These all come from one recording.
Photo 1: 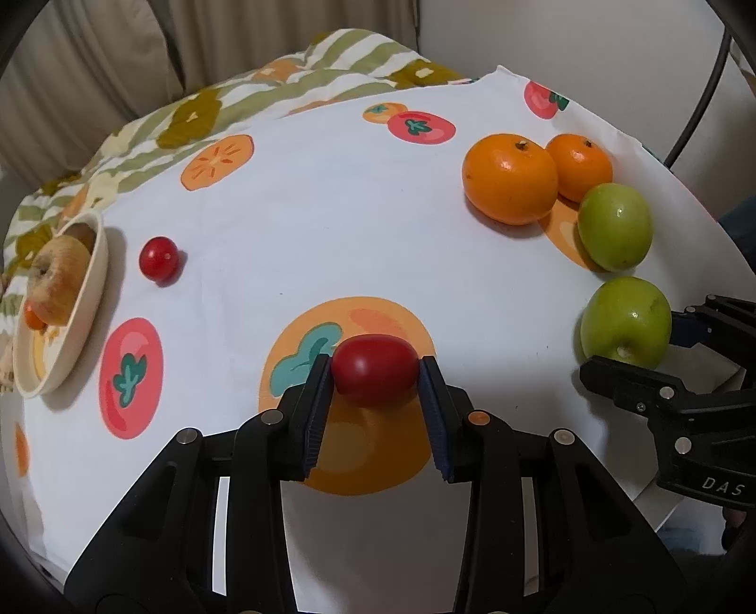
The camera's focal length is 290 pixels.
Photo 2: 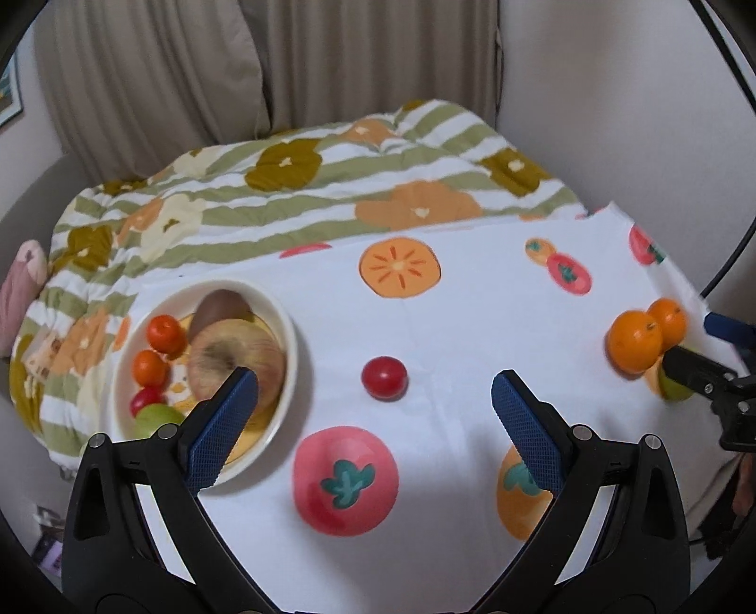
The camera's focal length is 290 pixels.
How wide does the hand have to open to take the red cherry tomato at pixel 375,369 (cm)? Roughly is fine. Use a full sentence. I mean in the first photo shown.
The span of the red cherry tomato at pixel 375,369 from edge to edge is 3 centimeters.
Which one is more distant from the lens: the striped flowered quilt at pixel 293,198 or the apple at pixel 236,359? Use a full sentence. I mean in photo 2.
From the camera's viewpoint, the farther of the striped flowered quilt at pixel 293,198 and the apple at pixel 236,359 is the striped flowered quilt.
